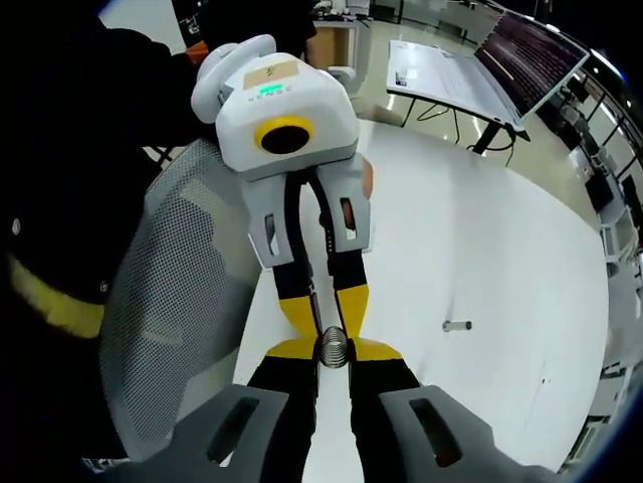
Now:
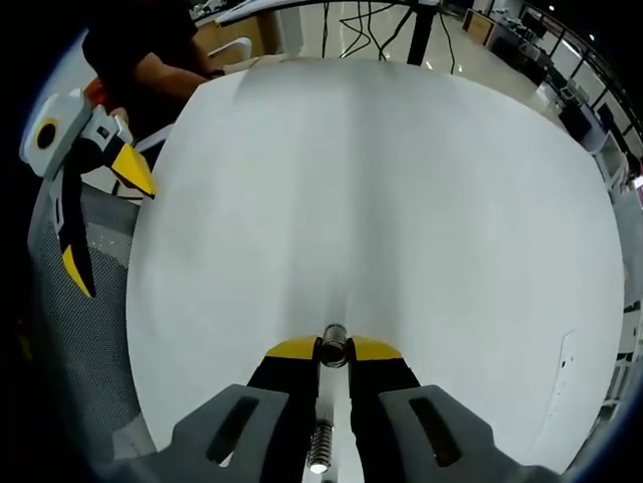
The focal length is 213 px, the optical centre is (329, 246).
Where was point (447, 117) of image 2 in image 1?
[501, 210]
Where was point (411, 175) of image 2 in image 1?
[478, 248]
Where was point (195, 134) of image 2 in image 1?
hidden
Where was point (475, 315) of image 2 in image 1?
[497, 330]
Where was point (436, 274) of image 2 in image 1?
[482, 304]
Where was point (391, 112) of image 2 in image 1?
[473, 202]
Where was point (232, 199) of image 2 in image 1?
[384, 237]
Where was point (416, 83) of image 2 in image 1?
[487, 177]
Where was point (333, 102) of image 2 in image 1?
[442, 184]
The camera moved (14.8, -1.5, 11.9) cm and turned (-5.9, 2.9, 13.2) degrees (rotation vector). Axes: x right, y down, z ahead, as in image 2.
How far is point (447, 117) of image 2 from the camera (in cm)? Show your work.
Same point in image 1: (501, 210)
Lens distortion: too large to triangulate
Depth ≈ 20.6 cm
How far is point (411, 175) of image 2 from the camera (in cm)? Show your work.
Same point in image 1: (478, 248)
Lens distortion: too large to triangulate
Depth ≈ 18.3 cm
